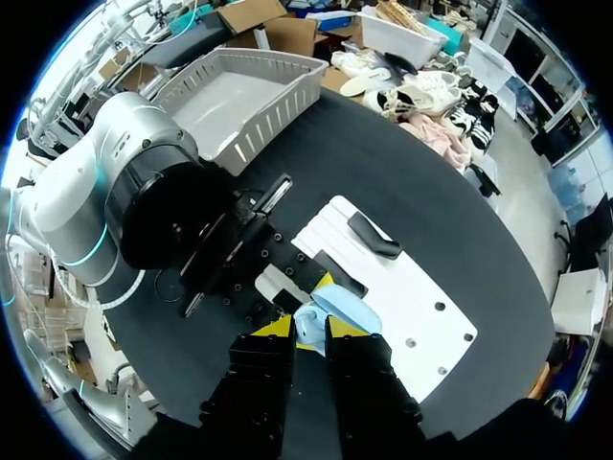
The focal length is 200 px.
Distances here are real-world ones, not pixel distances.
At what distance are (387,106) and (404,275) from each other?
56.8 centimetres

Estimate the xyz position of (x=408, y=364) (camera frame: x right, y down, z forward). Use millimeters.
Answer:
(128, 162, 206)

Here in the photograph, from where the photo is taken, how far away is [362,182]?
266mm

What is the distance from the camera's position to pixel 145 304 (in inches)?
10.14

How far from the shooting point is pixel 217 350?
0.772 feet

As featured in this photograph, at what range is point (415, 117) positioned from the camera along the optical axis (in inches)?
19.78

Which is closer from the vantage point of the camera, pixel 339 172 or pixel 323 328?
pixel 323 328

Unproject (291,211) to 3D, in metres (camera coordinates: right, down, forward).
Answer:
(-0.026, -0.039, 0.266)

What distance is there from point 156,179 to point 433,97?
0.810m

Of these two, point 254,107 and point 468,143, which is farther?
point 468,143

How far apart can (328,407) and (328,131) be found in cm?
41.4

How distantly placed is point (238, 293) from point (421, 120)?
689mm

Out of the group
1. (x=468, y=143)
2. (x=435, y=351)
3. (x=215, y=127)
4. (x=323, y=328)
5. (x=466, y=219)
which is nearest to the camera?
(x=323, y=328)

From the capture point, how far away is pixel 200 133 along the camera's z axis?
0.316 metres

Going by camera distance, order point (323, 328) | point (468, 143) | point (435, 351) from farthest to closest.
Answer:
point (468, 143), point (435, 351), point (323, 328)

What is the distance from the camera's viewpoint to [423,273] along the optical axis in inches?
8.96

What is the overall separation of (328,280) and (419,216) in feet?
0.636

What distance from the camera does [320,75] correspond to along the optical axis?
24.2 centimetres

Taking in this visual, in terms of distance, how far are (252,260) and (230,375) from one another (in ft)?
0.254

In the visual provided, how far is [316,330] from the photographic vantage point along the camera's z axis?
10.6 cm

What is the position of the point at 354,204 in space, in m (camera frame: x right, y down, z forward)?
(0.058, -0.048, 0.261)

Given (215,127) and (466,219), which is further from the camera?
(215,127)

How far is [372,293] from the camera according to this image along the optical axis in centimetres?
22.9
